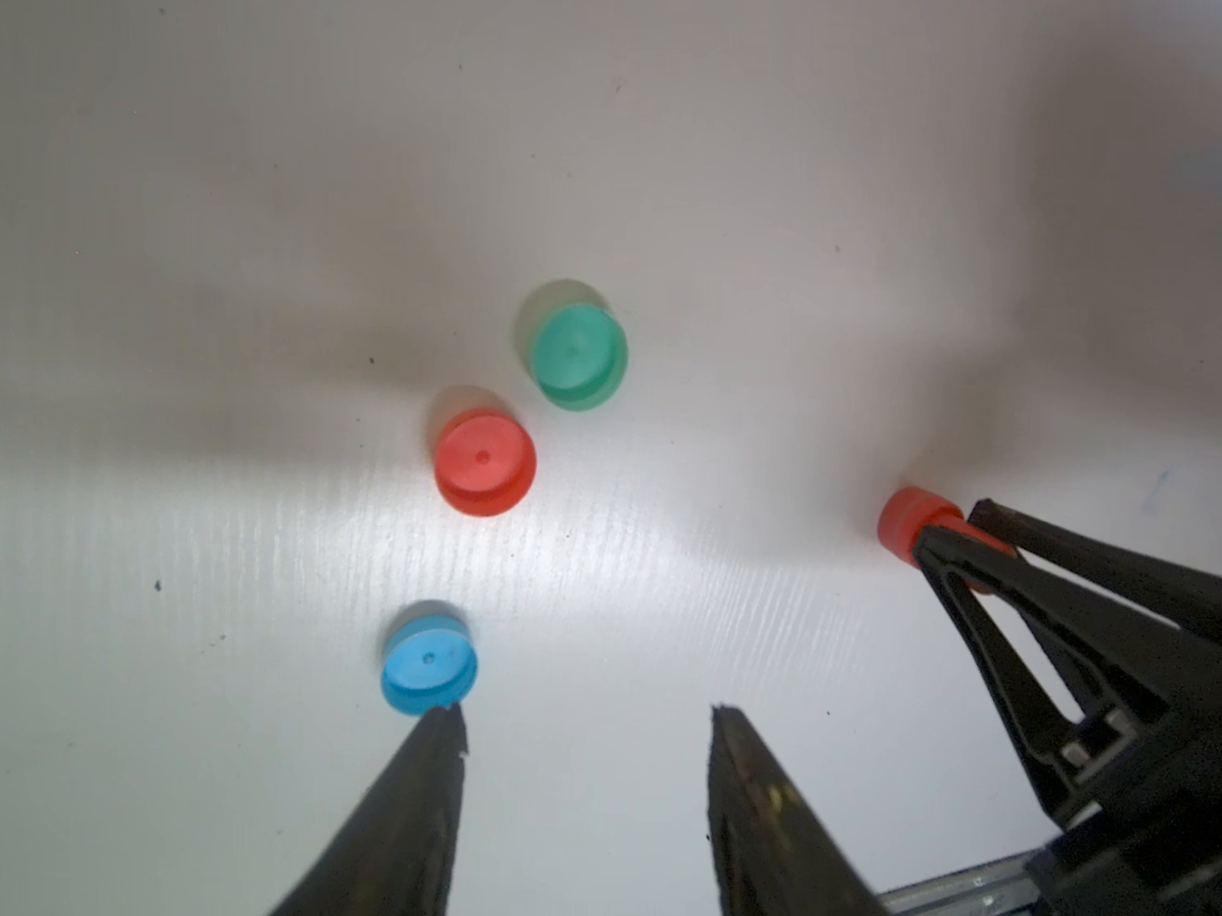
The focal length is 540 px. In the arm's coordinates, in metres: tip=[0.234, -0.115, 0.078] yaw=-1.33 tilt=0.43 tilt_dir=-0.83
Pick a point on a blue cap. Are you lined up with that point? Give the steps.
Blue cap: at (430, 669)
Where the gripper would land: (495, 554)
Gap right in the image ~ -0.020 m
Gap up in the image ~ -0.029 m
Image right, in the arm's axes = (cos(yaw), sin(yaw)) = (cos(-1.33), sin(-1.33)) = (0.238, -0.971)
Image up, in the arm's axes = (-sin(yaw), cos(yaw)) = (0.971, 0.238)
Move = gap right * image right + gap up * image up = -0.020 * (0.238, -0.971) + (-0.029) * (0.971, 0.238) = (-0.033, 0.013) m
New position = tip + move = (0.234, -0.115) + (-0.033, 0.013) = (0.201, -0.102) m
Distance to move = sqrt((-0.033)**2 + 0.013**2) = 0.035 m
Lined up (within 0.02 m)? 0.035 >= 0.02, so no
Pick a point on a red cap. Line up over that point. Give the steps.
Red cap: at (484, 462)
Where the gripper would land: (495, 554)
Gap right in the image ~ -0.003 m
Gap up in the image ~ 0.027 m
Image right, in the arm's axes = (cos(yaw), sin(yaw)) = (cos(-1.33), sin(-1.33)) = (0.238, -0.971)
Image up, in the arm's axes = (-sin(yaw), cos(yaw)) = (0.971, 0.238)
Move = gap right * image right + gap up * image up = -0.003 * (0.238, -0.971) + 0.027 * (0.971, 0.238) = (0.026, 0.009) m
New position = tip + move = (0.234, -0.115) + (0.026, 0.009) = (0.260, -0.106) m
Distance to move = sqrt(0.026**2 + 0.009**2) = 0.028 m
Already lined up (within 0.02 m)? 0.028 >= 0.02, so no
